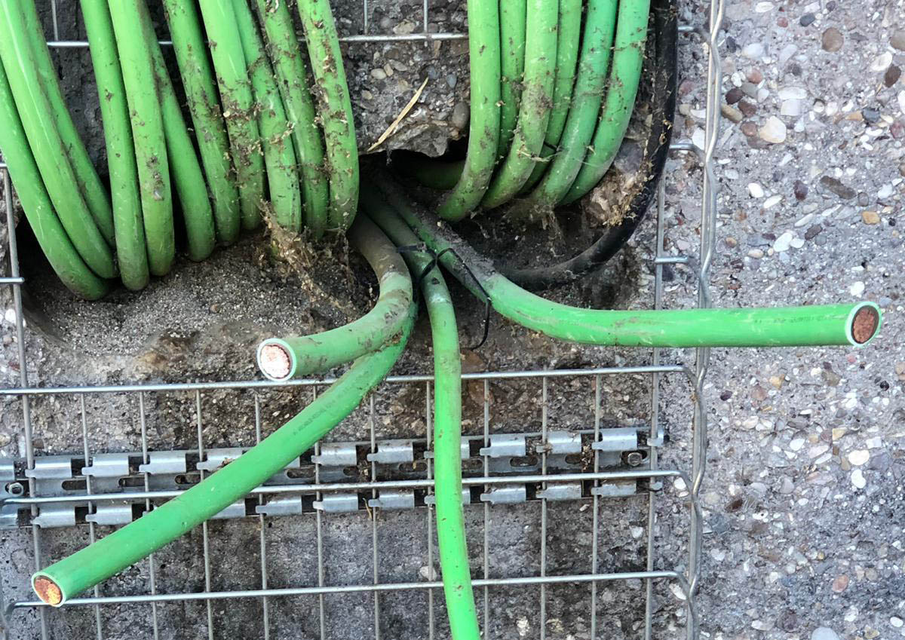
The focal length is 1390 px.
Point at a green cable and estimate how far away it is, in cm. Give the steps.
Position in the image: (641, 322)
Endpoints: (388, 199), (865, 344)
Apparent size = sqrt((865 - 388)^2 + (344 - 199)^2) = 499 px
True size ≈ 34.9 cm
Depth = focal length * true size / apparent size = 1390 * 34.9 / 499 = 97.2 cm
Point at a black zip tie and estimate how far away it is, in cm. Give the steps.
Position in the image: (467, 268)
Endpoints: (419, 244), (489, 332)
Apparent size = sqrt((489 - 419)^2 + (332 - 244)^2) = 112 px
True size ≈ 9.5 cm
Depth = focal length * true size / apparent size = 1390 * 9.5 / 112 = 117.9 cm
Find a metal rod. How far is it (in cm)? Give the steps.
Position in the image: (352, 485)
Endpoints: (4, 502), (683, 475)
Apparent size = sqrt((683 - 4)^2 + (502 - 475)^2) = 680 px
True size ≈ 60.2 cm
Depth = focal length * true size / apparent size = 1390 * 60.2 / 680 = 123.1 cm
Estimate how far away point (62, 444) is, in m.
1.23
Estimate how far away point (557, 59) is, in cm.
109.3
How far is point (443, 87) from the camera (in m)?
1.16
